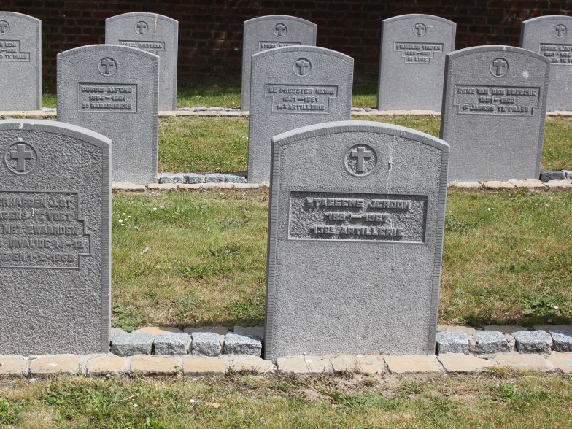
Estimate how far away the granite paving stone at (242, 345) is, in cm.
473.8
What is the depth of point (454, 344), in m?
4.789
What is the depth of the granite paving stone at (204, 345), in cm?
471.1
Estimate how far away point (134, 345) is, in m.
4.707
